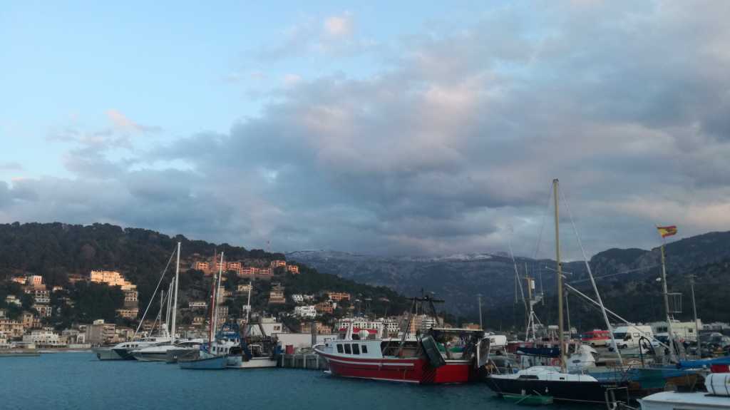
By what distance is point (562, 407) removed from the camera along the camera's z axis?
1495 inches

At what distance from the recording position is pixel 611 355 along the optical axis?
55.8 m

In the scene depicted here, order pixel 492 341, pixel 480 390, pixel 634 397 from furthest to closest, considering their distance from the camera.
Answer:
pixel 492 341 → pixel 480 390 → pixel 634 397

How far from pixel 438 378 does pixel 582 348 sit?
12.1 m

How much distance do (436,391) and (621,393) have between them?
52.2 ft

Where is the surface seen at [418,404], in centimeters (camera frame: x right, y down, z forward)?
(367, 1363, 4219)

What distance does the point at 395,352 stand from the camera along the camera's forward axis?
55.9 metres

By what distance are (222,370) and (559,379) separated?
164ft

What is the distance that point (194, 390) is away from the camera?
54469 mm

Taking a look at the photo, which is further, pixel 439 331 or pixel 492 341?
pixel 492 341

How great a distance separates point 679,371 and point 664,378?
1038 mm

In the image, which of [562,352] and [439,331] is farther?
[439,331]

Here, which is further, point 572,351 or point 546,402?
point 572,351

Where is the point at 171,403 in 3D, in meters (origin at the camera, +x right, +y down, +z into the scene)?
(-14.16, 14.56, 45.22)

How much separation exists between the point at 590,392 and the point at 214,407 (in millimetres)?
25111

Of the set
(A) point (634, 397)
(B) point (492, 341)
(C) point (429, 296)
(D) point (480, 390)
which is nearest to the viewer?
(A) point (634, 397)

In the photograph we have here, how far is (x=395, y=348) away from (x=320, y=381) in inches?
362

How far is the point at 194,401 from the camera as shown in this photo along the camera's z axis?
4650 cm

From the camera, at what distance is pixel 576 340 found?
221 ft

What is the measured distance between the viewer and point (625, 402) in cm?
3538

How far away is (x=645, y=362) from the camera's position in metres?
45.4

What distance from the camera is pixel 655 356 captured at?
45.8m

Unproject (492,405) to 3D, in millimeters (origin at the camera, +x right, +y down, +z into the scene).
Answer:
(8328, 13110, 40438)
